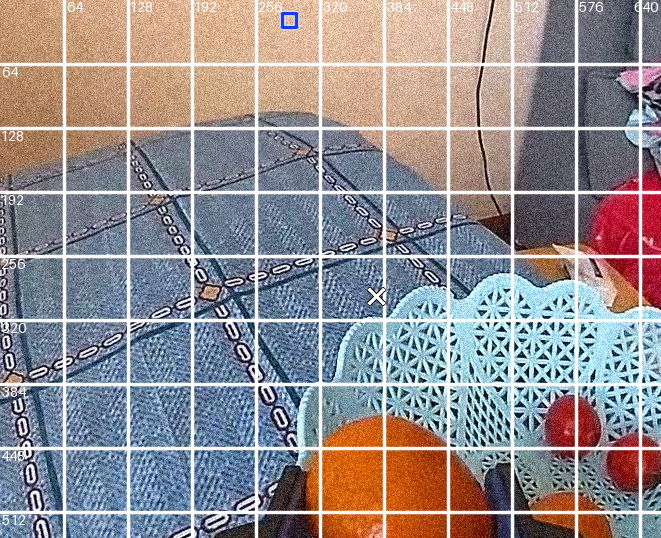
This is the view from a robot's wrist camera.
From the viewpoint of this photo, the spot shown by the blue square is 1123 millimeters away.
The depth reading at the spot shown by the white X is 334 millimeters.
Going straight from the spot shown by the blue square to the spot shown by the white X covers 964 millimeters.
